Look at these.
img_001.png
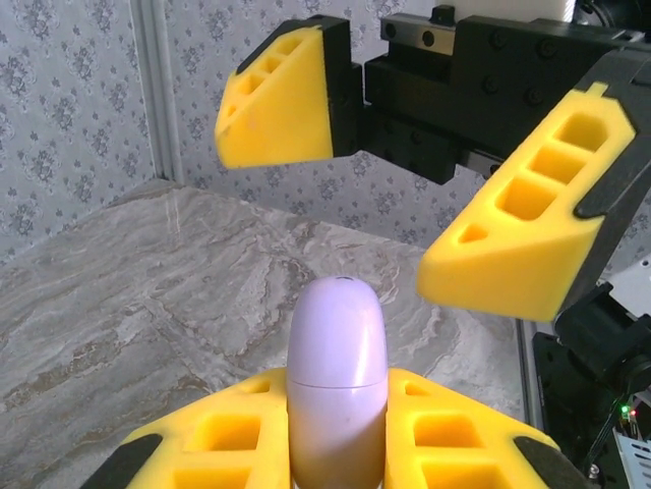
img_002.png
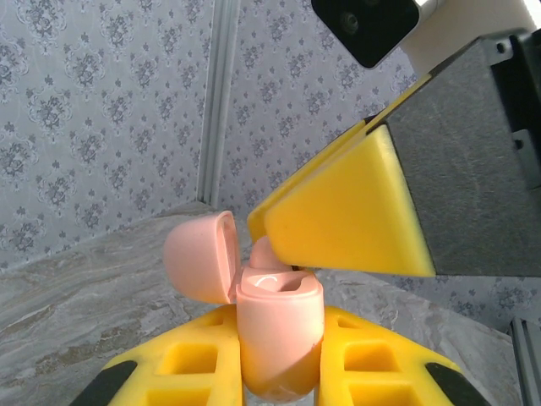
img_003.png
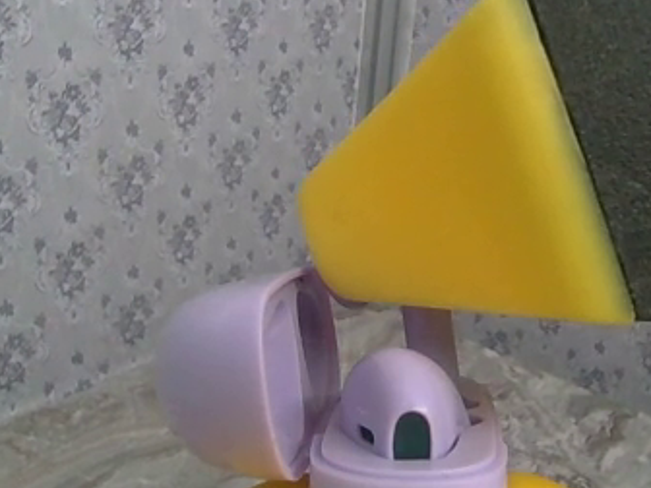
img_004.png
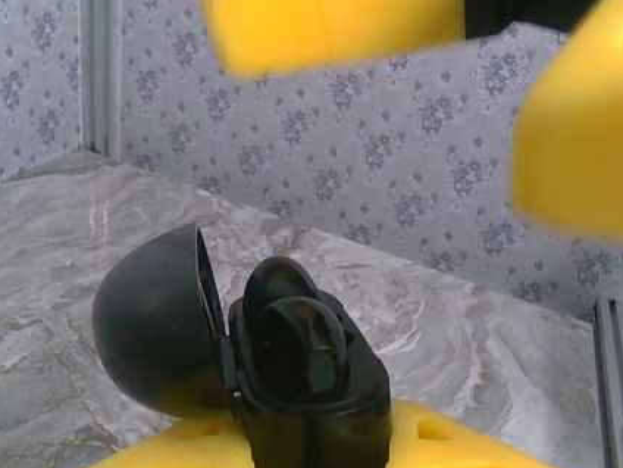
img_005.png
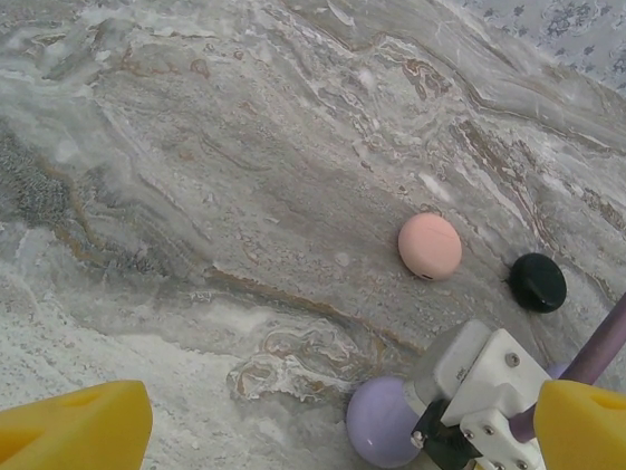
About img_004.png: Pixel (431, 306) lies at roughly 0.63 m from the camera.
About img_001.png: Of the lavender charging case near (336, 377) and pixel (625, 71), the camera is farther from pixel (625, 71).
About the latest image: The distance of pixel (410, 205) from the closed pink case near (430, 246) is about 0.04 m.
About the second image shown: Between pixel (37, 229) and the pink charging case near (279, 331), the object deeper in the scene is pixel (37, 229).
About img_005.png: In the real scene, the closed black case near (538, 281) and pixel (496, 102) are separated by 0.20 m, point to point.
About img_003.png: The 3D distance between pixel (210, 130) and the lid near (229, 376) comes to 0.66 m.
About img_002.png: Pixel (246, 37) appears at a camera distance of 0.75 m.
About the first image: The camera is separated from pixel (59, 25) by 0.58 m.
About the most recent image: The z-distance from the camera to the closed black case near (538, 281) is 0.33 m.
